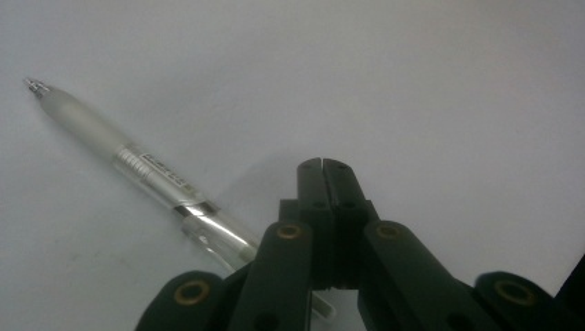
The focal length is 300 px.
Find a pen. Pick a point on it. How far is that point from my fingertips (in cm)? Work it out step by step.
Where the fingertips would meet: at (318, 185), depth ~ 11.4 cm
Pen: at (207, 224), depth ~ 10.5 cm
Forward = object depth - fingertip depth = 10.5 - 11.4 = -0.9 cm
Right of the fingertips ~ -3.9 cm
Down from the fingertips ~ 1.3 cm
Straight-line distance = sqrt(forward**2 + right**2 + down**2) = sqrt((-0.9)**2 + (-3.9)**2 + 1.3**2) = 4.2 cm
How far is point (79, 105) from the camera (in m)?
0.126
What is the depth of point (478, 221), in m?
0.132
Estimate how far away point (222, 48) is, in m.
0.151
